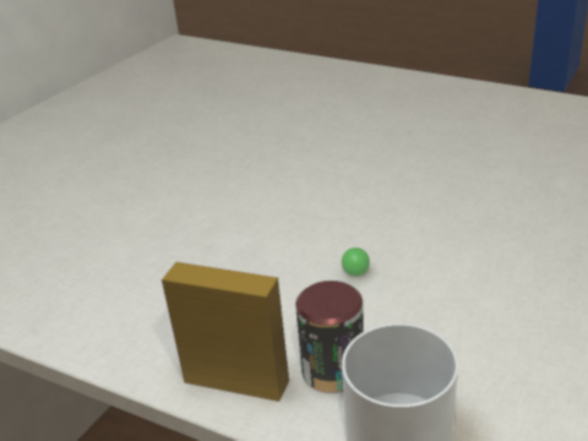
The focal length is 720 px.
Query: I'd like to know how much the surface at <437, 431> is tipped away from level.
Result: 90°
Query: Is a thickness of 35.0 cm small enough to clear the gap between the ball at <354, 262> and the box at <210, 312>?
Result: no
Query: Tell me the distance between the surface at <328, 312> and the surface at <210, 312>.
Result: 12.5 cm
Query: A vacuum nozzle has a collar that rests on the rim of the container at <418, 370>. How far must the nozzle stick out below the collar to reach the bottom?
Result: 10.1 cm
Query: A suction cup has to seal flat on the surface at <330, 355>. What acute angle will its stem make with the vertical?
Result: 90°
